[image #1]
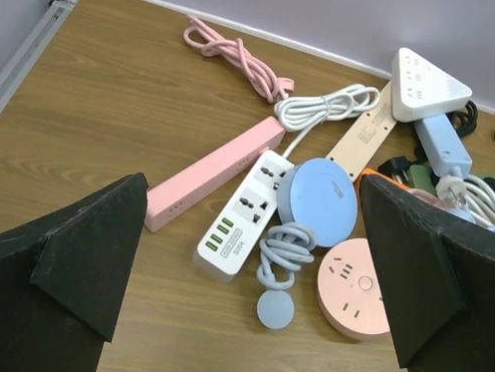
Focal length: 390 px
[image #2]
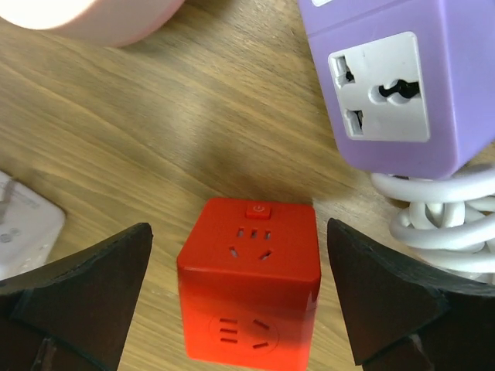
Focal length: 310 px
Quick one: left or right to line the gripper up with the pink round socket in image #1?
right
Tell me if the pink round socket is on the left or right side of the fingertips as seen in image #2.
left
